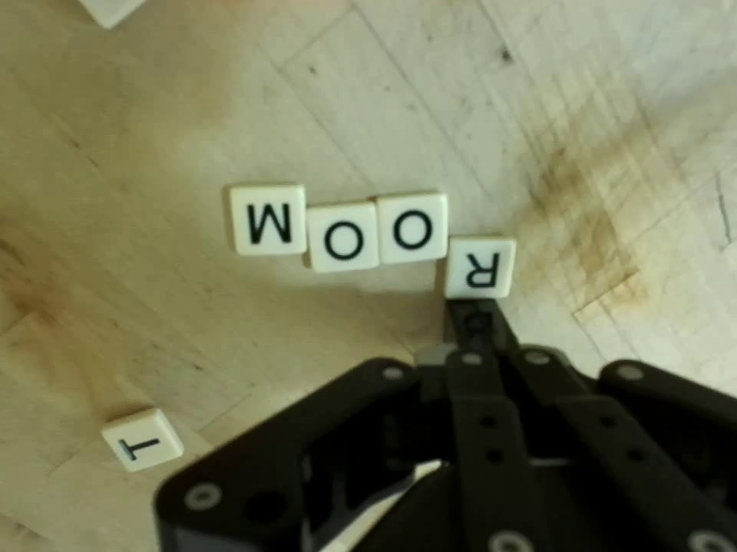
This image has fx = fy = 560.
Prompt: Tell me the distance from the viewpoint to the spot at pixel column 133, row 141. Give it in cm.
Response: 13.7 centimetres.

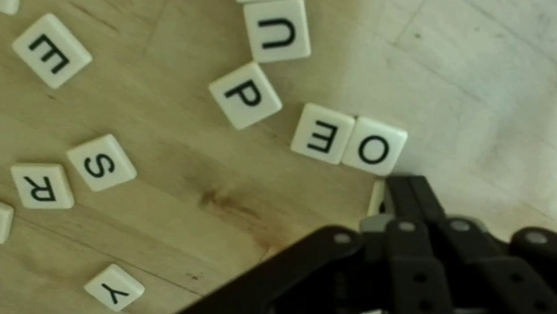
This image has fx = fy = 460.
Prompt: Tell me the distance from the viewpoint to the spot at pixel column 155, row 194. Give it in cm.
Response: 18.5 centimetres.

